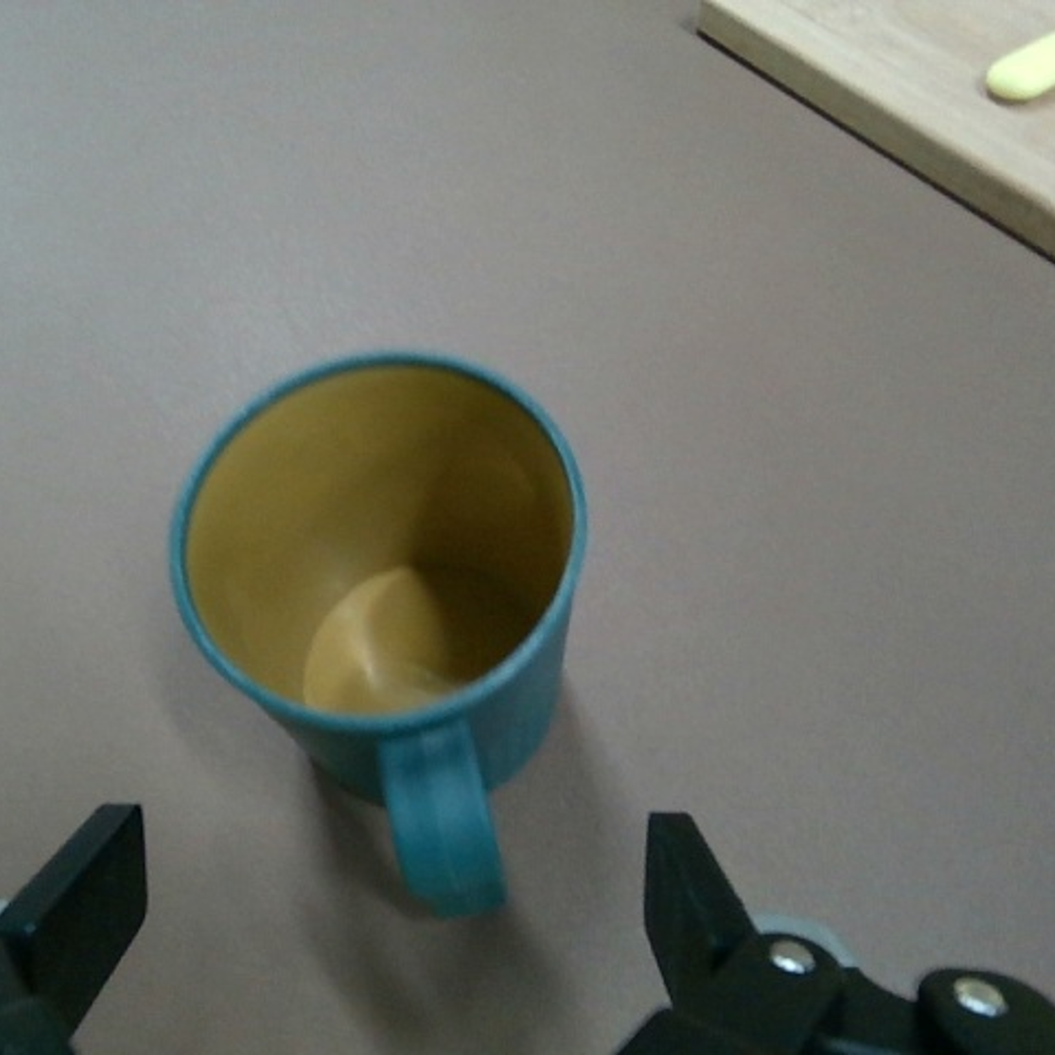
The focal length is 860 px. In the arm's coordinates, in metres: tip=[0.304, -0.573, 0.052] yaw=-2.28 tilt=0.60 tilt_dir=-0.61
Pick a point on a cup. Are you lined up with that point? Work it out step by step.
Cup: pixel (379, 528)
Spot straight below the gripper: (397, 858)
Gap right in the image ≈ -0.011 m
Gap up in the image ≈ 0.093 m
Image right, in the arm's axes = (cos(yaw), sin(yaw)) = (cos(-2.28), sin(-2.28)) = (-0.651, -0.759)
Image up, in the arm's axes = (-sin(yaw), cos(yaw)) = (0.759, -0.651)
Move = gap right × image right + gap up × image up = -0.011 × (-0.651, -0.759) + 0.093 × (0.759, -0.651) = (0.078, -0.052) m
New position = tip + move = (0.304, -0.573) + (0.078, -0.052) = (0.382, -0.625) m
Length of the move = √(0.078² + (-0.052)²) = 0.094 m
Lined up (within 0.02 m)? 0.094 ≥ 0.02, so no
